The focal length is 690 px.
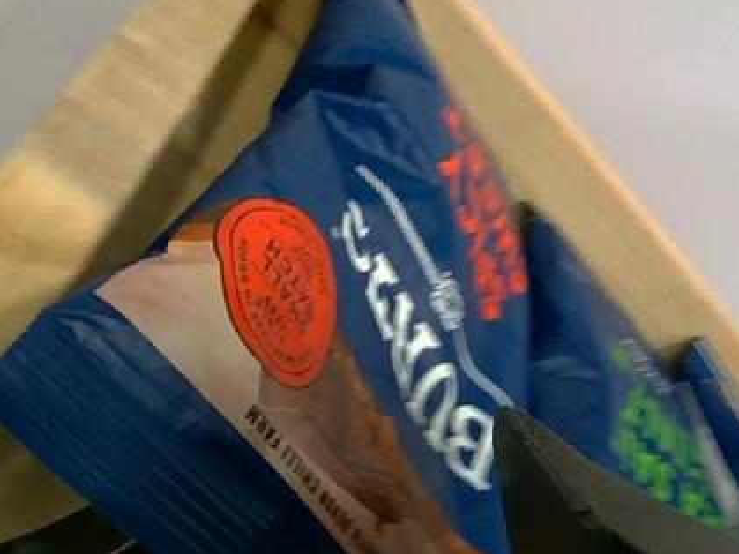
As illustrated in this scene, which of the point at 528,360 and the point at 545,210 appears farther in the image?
the point at 545,210

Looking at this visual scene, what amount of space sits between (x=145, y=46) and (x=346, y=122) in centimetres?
4.5

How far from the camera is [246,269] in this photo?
108 millimetres

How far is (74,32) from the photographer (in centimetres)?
39.7

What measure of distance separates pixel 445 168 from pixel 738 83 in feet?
0.847

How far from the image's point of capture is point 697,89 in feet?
1.177

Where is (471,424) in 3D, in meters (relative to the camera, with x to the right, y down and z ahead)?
(0.023, 0.034, 0.155)

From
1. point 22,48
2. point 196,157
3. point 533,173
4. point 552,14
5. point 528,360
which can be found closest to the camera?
point 196,157

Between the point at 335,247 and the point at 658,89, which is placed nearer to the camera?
the point at 335,247

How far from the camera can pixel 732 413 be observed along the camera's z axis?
0.921ft

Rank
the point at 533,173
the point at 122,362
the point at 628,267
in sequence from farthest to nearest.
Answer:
the point at 628,267 → the point at 533,173 → the point at 122,362

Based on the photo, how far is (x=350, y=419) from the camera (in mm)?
121

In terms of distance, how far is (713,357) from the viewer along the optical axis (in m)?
0.306

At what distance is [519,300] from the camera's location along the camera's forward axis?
0.206m

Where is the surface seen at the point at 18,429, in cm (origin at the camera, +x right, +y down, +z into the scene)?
(-4.1, 1.8, 8.0)

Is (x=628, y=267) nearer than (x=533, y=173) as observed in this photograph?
No

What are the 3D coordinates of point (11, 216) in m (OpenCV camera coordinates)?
(-0.044, -0.007, 0.087)

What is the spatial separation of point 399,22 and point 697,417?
0.199 m

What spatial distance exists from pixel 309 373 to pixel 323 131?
0.053 m

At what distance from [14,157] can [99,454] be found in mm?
39

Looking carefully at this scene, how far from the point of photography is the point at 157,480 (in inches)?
3.44

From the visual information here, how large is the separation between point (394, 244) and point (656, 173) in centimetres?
30.1

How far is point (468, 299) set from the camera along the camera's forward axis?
0.172 metres
